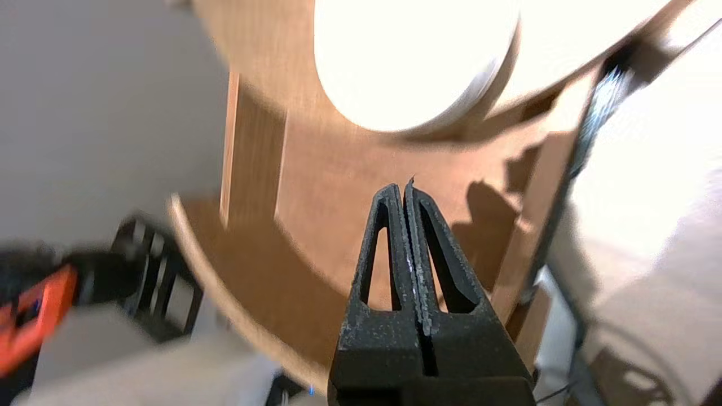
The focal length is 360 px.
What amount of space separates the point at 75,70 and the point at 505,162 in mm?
822

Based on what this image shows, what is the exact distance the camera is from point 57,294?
43.4 cm

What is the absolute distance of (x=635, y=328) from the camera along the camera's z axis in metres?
0.683

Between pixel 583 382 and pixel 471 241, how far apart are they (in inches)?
15.24

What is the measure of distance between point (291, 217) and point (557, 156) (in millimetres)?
273

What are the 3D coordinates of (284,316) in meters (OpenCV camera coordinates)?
(-0.070, 0.099, 0.324)

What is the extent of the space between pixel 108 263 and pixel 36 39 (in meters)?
0.466

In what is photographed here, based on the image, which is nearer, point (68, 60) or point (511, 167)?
point (511, 167)

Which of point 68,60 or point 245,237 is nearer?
point 245,237

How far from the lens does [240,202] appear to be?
37.5 cm

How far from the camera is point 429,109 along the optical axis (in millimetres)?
142

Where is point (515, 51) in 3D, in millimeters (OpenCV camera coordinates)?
(71, -71, 168)

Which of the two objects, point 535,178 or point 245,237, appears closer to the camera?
point 535,178

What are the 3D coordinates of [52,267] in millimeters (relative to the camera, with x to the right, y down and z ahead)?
(-370, 75, 431)

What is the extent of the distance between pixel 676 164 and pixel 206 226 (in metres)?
0.761

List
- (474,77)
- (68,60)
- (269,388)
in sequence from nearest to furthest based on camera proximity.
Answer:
1. (474,77)
2. (269,388)
3. (68,60)

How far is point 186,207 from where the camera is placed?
0.352 metres

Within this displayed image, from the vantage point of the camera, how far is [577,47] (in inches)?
6.12

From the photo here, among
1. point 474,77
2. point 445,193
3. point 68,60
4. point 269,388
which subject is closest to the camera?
point 474,77

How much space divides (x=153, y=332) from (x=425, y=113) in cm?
55.6

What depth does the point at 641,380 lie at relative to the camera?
684 mm

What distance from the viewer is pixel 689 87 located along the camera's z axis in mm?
611

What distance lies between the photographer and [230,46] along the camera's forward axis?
0.896 feet
